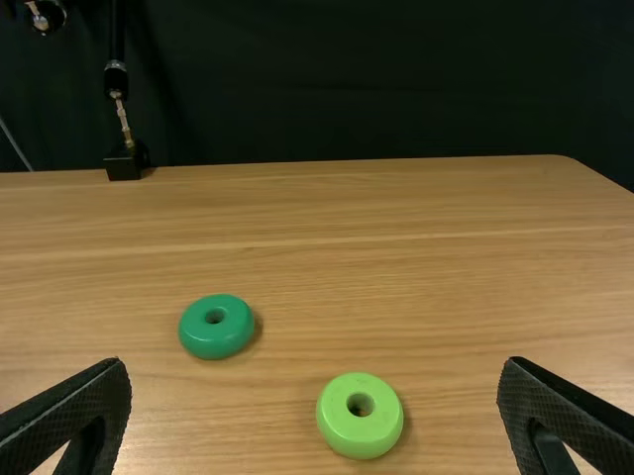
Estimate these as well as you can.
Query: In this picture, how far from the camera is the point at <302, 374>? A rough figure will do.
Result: 28 centimetres
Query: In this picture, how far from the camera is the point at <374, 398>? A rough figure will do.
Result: 24 centimetres
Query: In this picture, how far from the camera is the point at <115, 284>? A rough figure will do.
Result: 36 centimetres
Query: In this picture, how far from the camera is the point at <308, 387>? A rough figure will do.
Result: 27 centimetres
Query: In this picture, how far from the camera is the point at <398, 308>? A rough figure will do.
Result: 33 centimetres
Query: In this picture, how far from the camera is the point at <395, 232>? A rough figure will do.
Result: 44 centimetres
